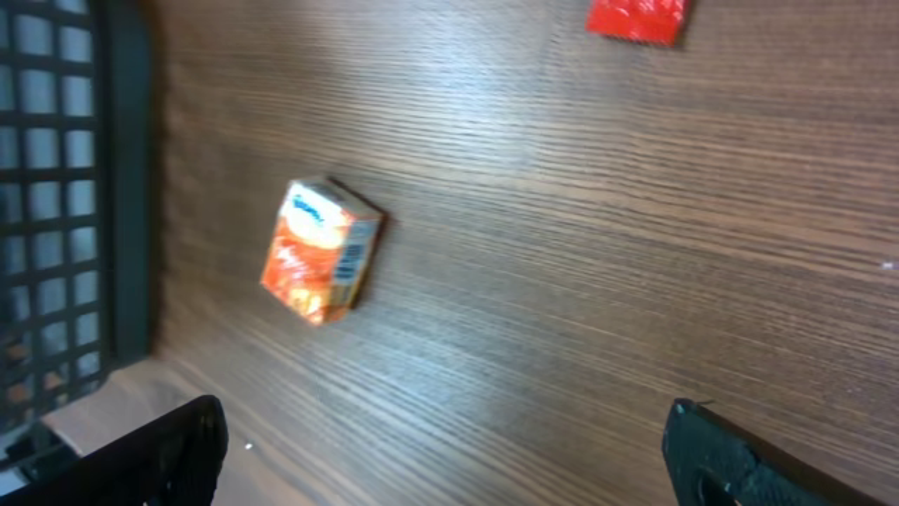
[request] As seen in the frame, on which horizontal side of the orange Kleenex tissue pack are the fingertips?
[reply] Right.
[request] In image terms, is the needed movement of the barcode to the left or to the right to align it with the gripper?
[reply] Right.
